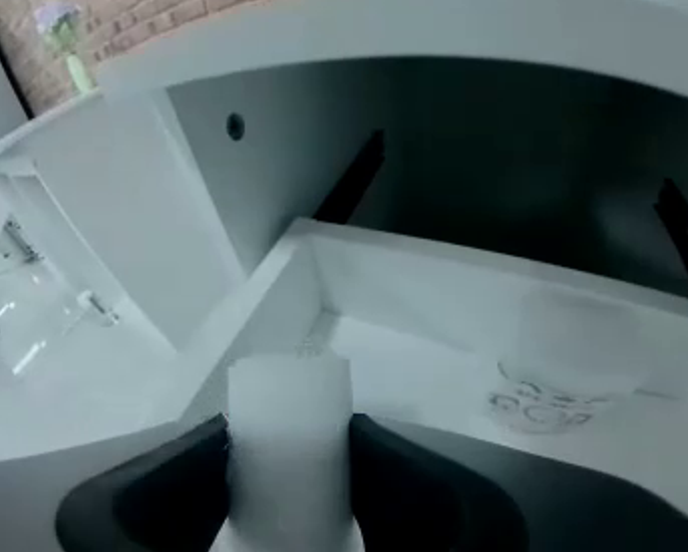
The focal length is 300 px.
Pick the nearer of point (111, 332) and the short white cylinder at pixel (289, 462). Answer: The short white cylinder at pixel (289, 462)
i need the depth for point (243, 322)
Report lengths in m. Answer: 0.140 m
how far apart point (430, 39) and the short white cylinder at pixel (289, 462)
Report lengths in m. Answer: 0.109 m
